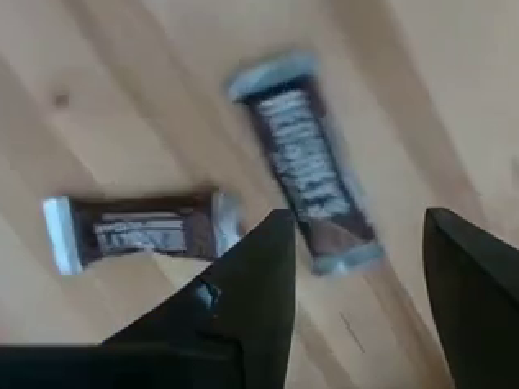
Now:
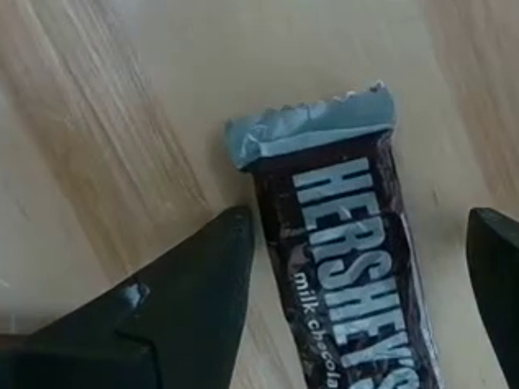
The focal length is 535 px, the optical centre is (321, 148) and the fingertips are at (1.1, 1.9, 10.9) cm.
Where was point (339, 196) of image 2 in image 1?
[287, 110]
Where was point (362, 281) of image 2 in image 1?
[309, 155]
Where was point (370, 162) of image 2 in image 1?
[302, 91]
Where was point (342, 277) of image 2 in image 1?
[298, 153]
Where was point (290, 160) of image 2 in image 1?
[261, 95]
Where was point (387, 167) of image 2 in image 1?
[310, 92]
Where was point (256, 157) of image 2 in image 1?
[243, 95]
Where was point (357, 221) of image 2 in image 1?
[299, 123]
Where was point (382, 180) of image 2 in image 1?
[308, 100]
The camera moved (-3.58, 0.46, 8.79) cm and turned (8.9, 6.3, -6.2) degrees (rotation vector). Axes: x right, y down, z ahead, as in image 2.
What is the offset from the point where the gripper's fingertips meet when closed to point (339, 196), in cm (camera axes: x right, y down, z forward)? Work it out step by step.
In image 1: (287, 110)
Lens distortion: small
Without the rotation = (287, 110) rotated by (-8.9, -6.3, 6.2) degrees = (227, 187)
Shift in x = 227 − 339 = -112 px
Pixels from centre = 227 − 321 = -94 px
Depth = (focal length × move right − pixels from centre × move ahead) ÷ shift = (535 × (-3.58) − (-94) × 8.79) ÷ (-112) = (-1915.3 − (-826.26)) ÷ (-112) = -1089.04 ÷ (-112) = 9.7 cm
Right of the camera = (x − centre x) × depth ÷ focal length = (339 − 321) × 9.7 ÷ 535 = 0.3 cm
Down from the camera = (y − centre y) × depth ÷ focal length = (196 − 148) × 9.7 ÷ 535 = 0.9 cm
Offset = (right, down, depth) − fingertips = (0.3, 0.9, 9.7) − (1.1, 1.9, 10.9) = (-0.8, -1.0, -1.2) cm
Between the fingers? maybe
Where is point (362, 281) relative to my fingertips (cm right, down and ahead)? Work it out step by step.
In image 1: (309, 155)
Lens distortion: small
Without the rotation = (309, 155) rotated by (-8.9, -6.3, 6.2) degrees = (244, 235)
Shift in x = 244 − 362 = -118 px
Pixels from centre = 244 − 321 = -77 px
Depth = (focal length × move right − pixels from centre × move ahead) ÷ shift = (535 × (-3.58) − (-77) × 8.79) ÷ (-118) = (-1915.3 − (-676.83)) ÷ (-118) = -1238.47 ÷ (-118) = 10.5 cm
Right of the camera = (x − centre x) × depth ÷ focal length = (362 − 321) × 10.5 ÷ 535 = 0.8 cm
Down from the camera = (y − centre y) × depth ÷ focal length = (281 − 148) × 10.5 ÷ 535 = 2.6 cm
Offset = (right, down, depth) − fingertips = (0.8, 2.6, 10.5) − (1.1, 1.9, 10.9) = (-0.3, 0.7, -0.4) cm
Between the fingers? yes
